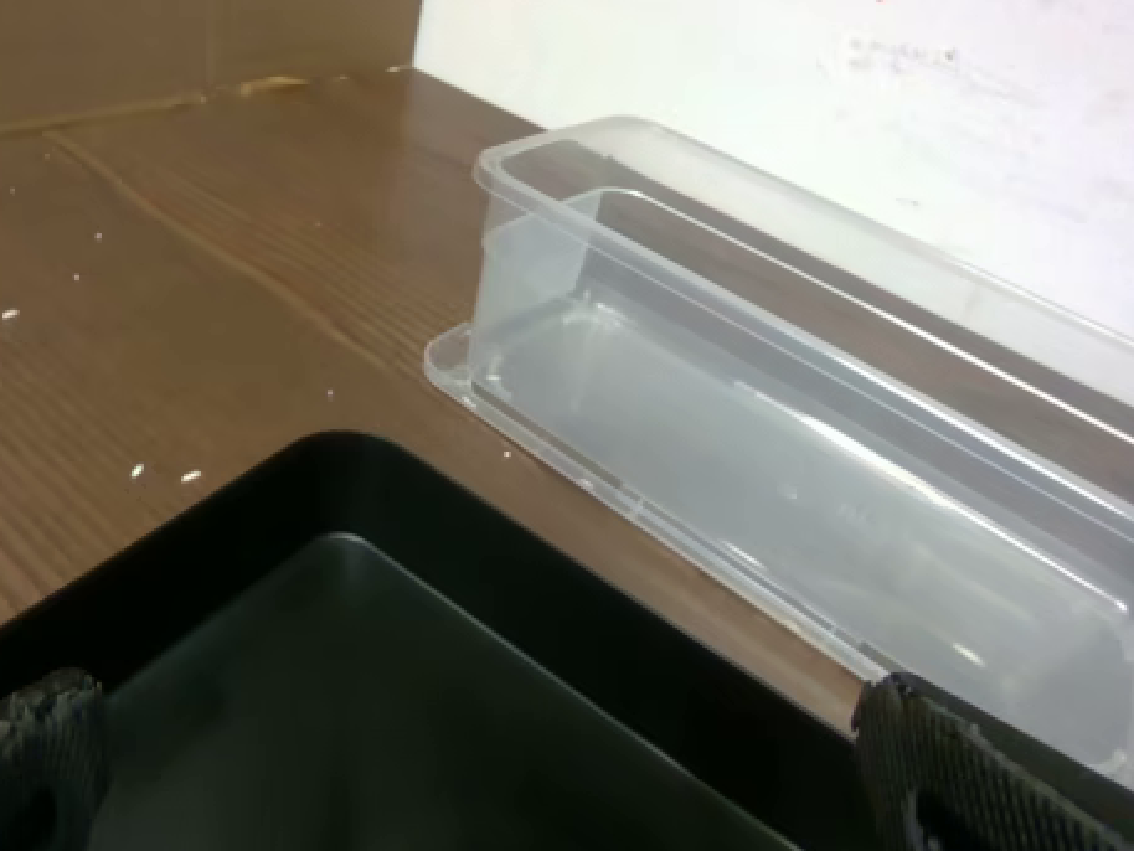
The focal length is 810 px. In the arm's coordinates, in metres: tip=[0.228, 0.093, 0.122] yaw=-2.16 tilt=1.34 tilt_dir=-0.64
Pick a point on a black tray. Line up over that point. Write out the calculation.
Black tray: pixel (410, 705)
Spot straight below the gripper: below the picture
Gap right in the picture ≈ 0.007 m
Gap up in the picture ≈ 0.080 m
Picture right, in the arm's axes = (cos(yaw), sin(yaw)) = (cos(-2.16), sin(-2.16)) = (-0.556, -0.831)
Picture up, in the arm's axes = (-sin(yaw), cos(yaw)) = (0.831, -0.556)
Move = gap right × picture right + gap up × picture up = 0.007 × (-0.556, -0.831) + 0.080 × (0.831, -0.556) = (0.063, -0.050) m
Target = tip + move = (0.228, 0.093) + (0.063, -0.050) = (0.291, 0.043) m
Distance to move = √(0.063² + (-0.050)²) = 0.080 m
Lined up before moving (within 0.02 m)? 0.080 ≥ 0.02, so no
